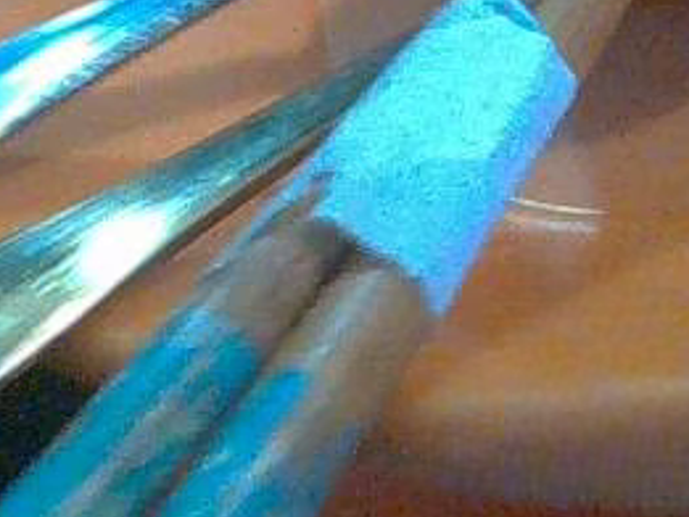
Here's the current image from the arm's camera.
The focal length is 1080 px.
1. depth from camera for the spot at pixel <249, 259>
6.1 cm, roughly.
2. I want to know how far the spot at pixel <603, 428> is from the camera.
The spot at pixel <603, 428> sits about 5.8 cm away.
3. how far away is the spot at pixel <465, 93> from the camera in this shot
About 7.3 cm.
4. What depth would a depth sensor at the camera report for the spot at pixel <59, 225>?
7.3 cm from the camera.
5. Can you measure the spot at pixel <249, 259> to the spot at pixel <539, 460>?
Around 2.0 cm.
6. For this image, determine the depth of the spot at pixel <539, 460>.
Around 5.9 cm.
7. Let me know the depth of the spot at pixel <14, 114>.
I'd say 8.3 cm.
